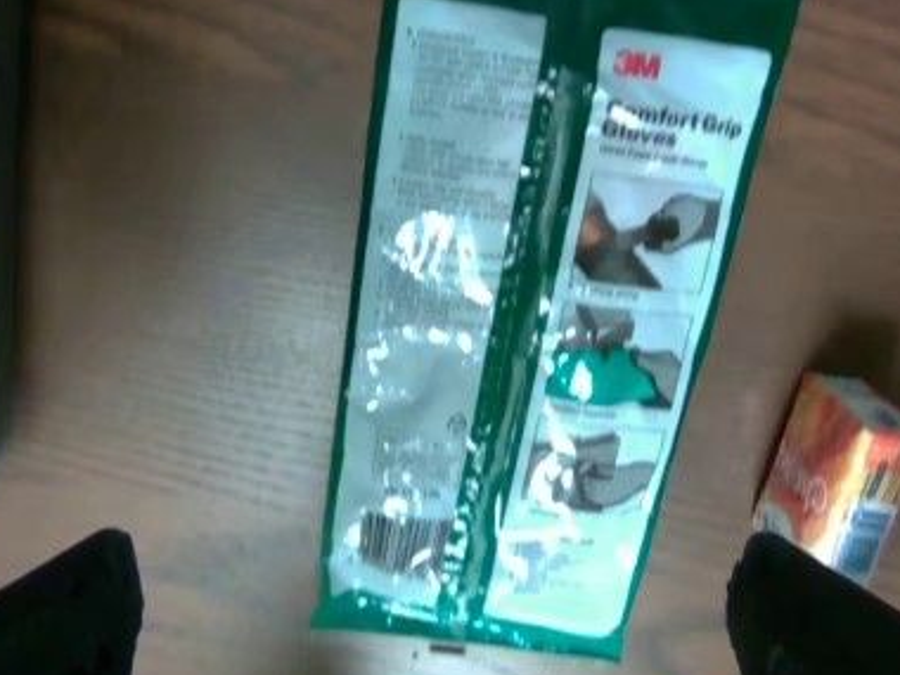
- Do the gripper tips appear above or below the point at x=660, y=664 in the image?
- above
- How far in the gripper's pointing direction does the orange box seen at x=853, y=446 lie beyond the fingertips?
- 142 mm
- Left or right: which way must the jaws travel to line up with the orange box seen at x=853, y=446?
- right
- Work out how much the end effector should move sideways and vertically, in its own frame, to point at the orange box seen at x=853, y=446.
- right: 145 mm / down: 87 mm
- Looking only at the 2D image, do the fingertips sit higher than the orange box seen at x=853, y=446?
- no
